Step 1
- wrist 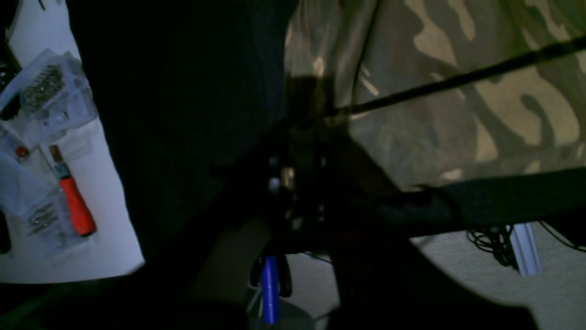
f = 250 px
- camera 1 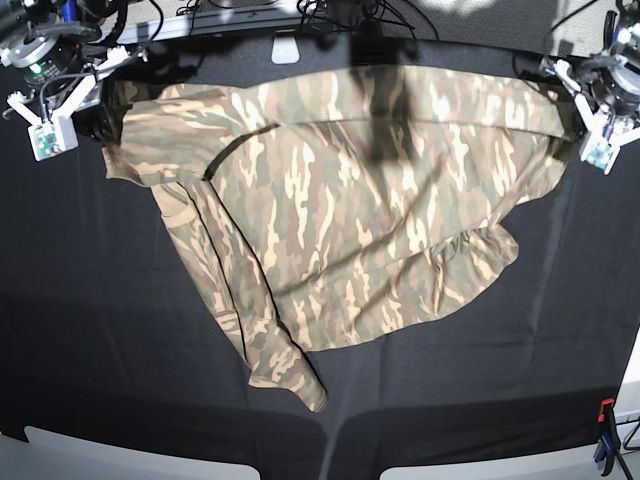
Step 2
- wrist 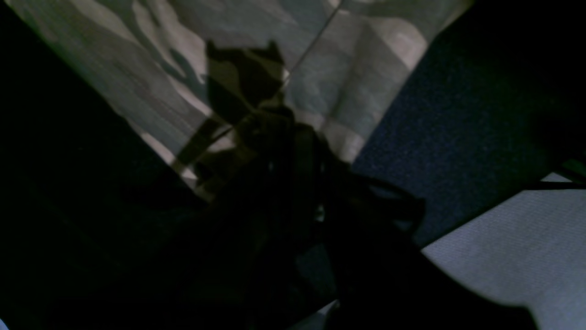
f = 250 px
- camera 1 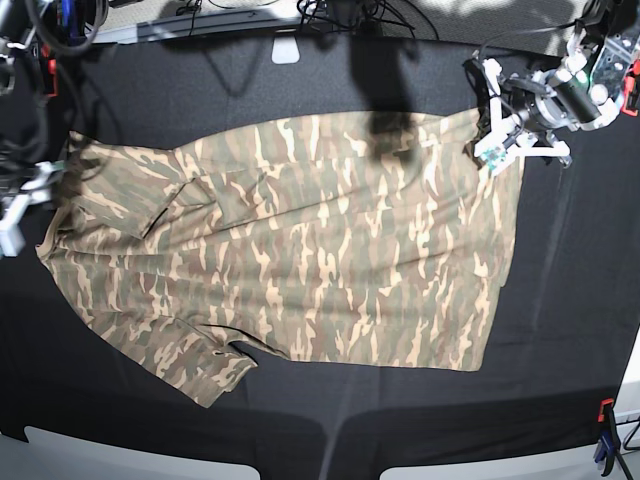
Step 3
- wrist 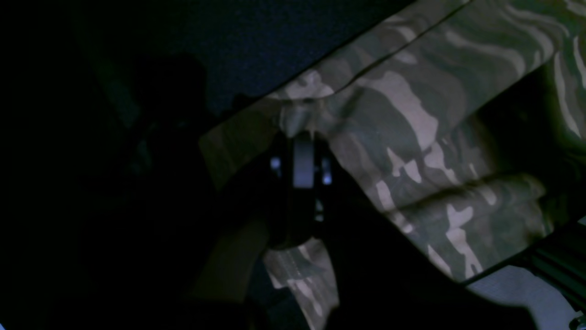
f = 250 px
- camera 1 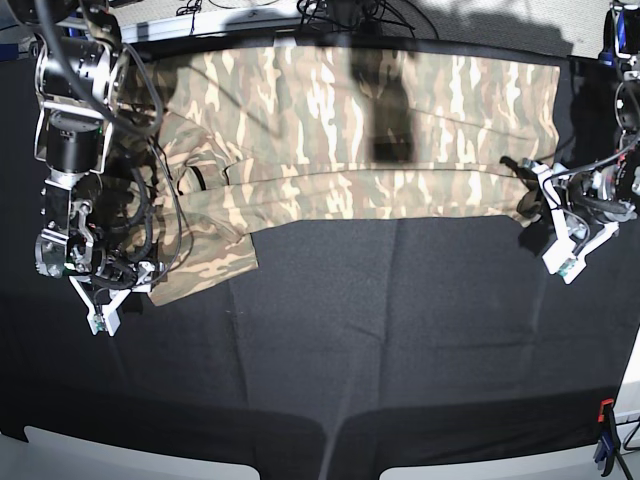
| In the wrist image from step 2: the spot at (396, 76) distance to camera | 4.2 inches. |
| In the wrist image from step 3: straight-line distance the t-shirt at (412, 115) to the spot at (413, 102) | 0.4 inches. |
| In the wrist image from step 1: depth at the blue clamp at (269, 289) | 12.0 inches. |
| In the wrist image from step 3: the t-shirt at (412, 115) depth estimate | 7.0 inches. |
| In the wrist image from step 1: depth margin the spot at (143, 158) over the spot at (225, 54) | 2.6 inches. |
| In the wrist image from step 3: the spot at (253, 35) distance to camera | 6.8 inches. |
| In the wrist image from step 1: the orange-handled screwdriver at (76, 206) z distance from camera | 13.6 inches. |
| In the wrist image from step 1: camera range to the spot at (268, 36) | 8.1 inches. |
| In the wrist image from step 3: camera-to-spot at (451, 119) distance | 7.2 inches. |
